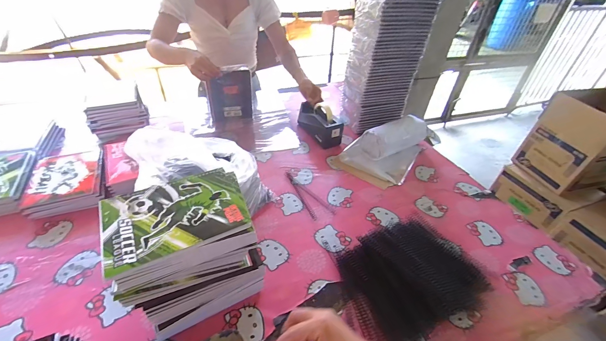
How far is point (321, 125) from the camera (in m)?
0.964
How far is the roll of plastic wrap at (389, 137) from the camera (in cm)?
98.0
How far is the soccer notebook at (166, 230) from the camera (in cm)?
44.0
